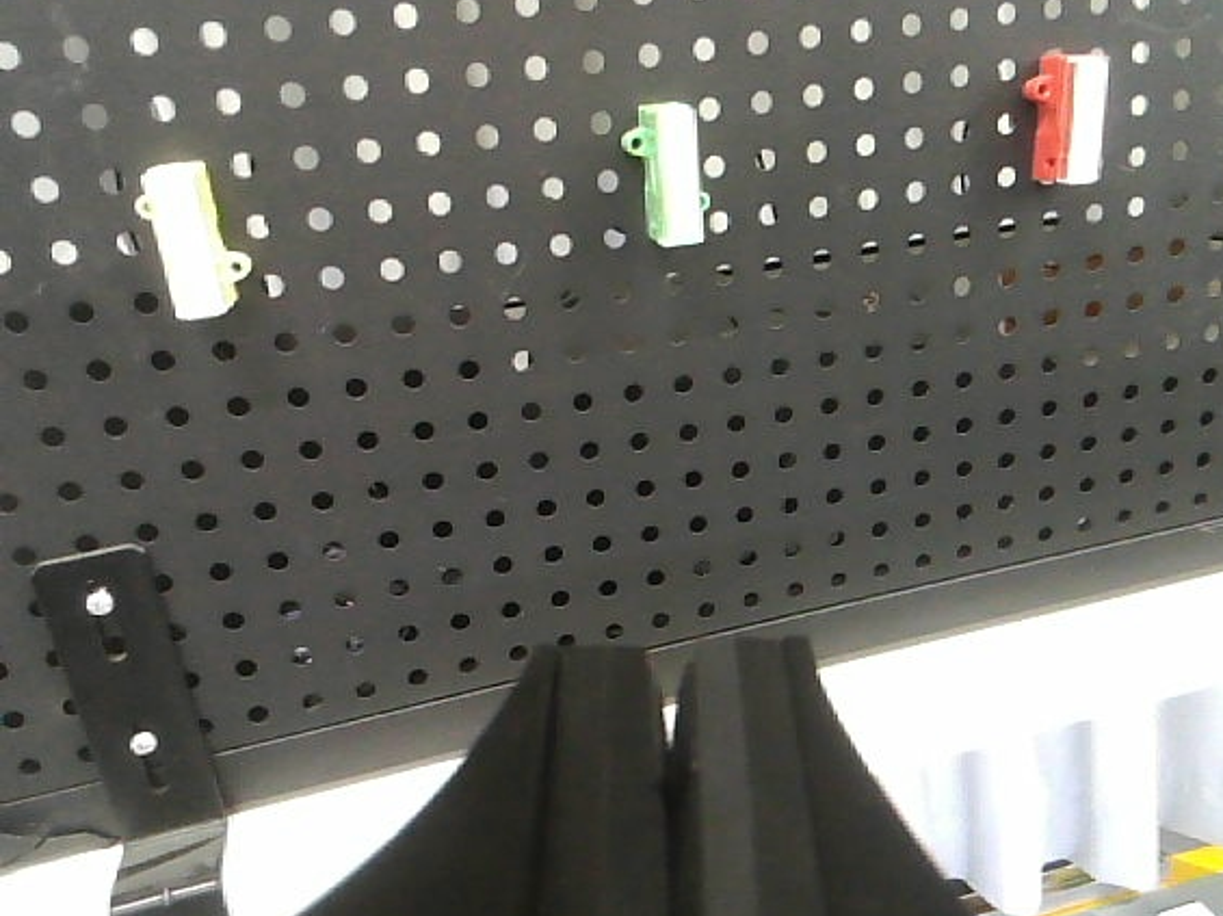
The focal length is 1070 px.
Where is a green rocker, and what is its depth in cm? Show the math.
Position in the image: (672, 169)
Endpoints: (655, 102), (674, 248)
Apparent size = √((674 - 655)² + (248 - 102)²) = 147 px
Physical size ≈ 3.9 cm
Depth = focal length · physical size / apparent size = 1070 · 3.9 / 147 = 28.4 cm
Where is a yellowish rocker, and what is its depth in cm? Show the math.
Position in the image: (191, 234)
Endpoints: (167, 166), (221, 314)
Apparent size = √((221 - 167)² + (314 - 166)²) = 158 px
Physical size ≈ 3.8 cm
Depth = focal length · physical size / apparent size = 1070 · 3.8 / 158 = 25.7 cm
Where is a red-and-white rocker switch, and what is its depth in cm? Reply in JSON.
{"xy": [1068, 115], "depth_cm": 31.7}
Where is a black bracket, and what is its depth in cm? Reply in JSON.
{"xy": [122, 707], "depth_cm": 30.7}
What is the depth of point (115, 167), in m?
0.27
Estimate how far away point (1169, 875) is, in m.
1.39
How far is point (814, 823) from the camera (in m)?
0.08
